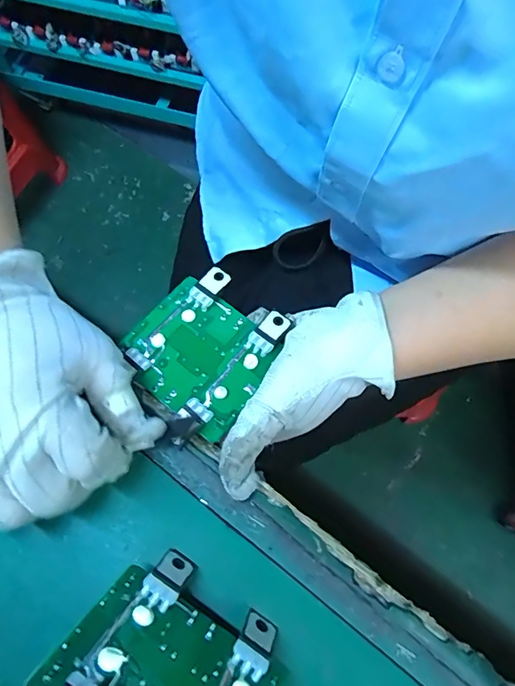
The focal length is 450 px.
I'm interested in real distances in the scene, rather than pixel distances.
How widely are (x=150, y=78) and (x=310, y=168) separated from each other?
108.5 centimetres

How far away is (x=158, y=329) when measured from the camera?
10.82 inches

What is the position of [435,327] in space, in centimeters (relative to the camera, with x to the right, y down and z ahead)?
(10.1, -0.9, 25.7)

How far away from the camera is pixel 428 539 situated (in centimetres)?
96.2

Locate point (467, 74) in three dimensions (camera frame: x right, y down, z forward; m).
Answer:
(0.082, -0.104, 0.175)

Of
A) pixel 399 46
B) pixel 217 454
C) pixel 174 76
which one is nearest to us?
pixel 399 46

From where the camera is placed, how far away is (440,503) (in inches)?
39.26

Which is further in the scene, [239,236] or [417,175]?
[239,236]

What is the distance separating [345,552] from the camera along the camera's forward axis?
0.23 metres

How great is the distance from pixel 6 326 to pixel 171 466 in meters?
0.11

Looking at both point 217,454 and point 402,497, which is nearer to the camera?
point 217,454

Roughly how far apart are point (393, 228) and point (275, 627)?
222mm

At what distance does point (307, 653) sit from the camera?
0.21 metres

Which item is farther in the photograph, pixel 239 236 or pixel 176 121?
pixel 176 121

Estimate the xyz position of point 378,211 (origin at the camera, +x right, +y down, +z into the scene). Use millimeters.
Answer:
(71, -77, 263)

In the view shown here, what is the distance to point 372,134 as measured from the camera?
211 mm

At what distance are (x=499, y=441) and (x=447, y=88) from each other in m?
1.00

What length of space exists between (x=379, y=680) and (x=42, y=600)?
0.16 meters

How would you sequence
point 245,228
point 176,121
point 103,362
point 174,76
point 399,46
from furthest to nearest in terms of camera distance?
point 176,121 > point 174,76 > point 245,228 > point 103,362 > point 399,46

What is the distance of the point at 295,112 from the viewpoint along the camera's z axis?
24.7 centimetres

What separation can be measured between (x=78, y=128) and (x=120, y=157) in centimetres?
12.1

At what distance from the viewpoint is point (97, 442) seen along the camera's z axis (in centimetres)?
19.3

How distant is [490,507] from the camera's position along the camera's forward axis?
0.94m
